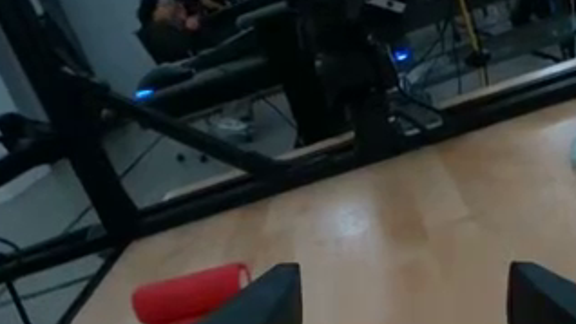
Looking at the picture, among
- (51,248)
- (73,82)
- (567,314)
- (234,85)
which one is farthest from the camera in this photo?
(234,85)

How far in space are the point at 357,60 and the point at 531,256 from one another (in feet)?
1.196

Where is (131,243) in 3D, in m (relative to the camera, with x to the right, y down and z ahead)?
(-0.208, 0.110, 0.814)

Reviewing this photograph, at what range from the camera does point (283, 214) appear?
2.302 ft

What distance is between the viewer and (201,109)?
1.318 metres

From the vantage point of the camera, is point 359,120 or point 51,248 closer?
point 359,120

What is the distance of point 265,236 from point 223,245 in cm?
5.6

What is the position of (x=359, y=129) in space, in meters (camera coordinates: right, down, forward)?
(0.094, -0.041, 0.758)

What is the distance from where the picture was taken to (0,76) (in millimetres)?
5360

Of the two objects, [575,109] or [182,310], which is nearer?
[182,310]

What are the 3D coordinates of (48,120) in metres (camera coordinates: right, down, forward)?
(-0.294, -0.051, 0.763)

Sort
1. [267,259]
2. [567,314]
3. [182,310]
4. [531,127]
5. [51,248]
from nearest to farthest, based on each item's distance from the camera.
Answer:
1. [567,314]
2. [182,310]
3. [267,259]
4. [531,127]
5. [51,248]

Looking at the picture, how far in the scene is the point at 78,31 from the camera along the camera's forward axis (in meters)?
4.764

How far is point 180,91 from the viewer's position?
130.4 centimetres

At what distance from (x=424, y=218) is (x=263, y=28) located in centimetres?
81.8

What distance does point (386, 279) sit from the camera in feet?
1.521

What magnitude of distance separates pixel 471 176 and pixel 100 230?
522mm

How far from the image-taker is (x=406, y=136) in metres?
0.760

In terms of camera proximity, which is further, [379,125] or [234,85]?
[234,85]

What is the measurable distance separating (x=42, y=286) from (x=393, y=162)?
0.489 m

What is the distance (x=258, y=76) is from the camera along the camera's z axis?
130.1cm

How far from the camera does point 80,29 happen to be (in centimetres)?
475.9

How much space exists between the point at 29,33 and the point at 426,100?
50.5 centimetres
